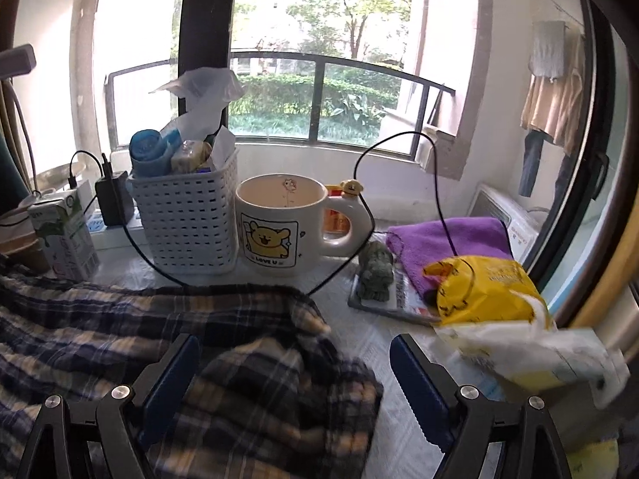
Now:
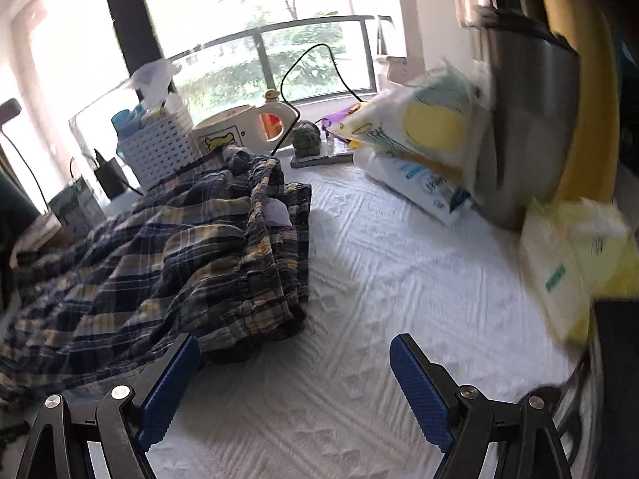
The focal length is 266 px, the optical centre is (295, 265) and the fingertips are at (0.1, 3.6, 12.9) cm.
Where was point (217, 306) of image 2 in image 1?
out of view
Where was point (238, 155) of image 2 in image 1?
[322, 346]
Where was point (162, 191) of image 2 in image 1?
[185, 313]
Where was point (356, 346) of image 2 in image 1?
out of view
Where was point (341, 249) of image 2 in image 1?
[391, 475]
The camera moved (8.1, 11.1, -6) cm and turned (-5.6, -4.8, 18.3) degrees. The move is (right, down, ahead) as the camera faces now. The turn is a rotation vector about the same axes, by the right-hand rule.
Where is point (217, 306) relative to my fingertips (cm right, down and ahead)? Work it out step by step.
In image 1: out of view, so can't triangulate
Depth: about 13.4 cm
Right of the camera: about -4.1 cm
Down from the camera: about 2.2 cm
From the fingertips = (right, down, depth) - fingertips = (-4.1, 2.2, 13.4) - (0.1, 3.6, 12.9) = (-4.2, -1.4, 0.5) cm
If I closed now, would that point be between the fingertips? maybe
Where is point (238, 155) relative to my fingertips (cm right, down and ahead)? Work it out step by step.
In image 1: (322, 346)
Lens distortion: too large to triangulate
Depth: about 19.7 cm
Right of the camera: about -4.6 cm
Down from the camera: about -8.9 cm
From the fingertips = (right, down, depth) - fingertips = (-4.6, -8.9, 19.7) - (0.1, 3.6, 12.9) = (-4.7, -12.5, 6.8) cm
If I closed now, would that point be between the fingertips? no
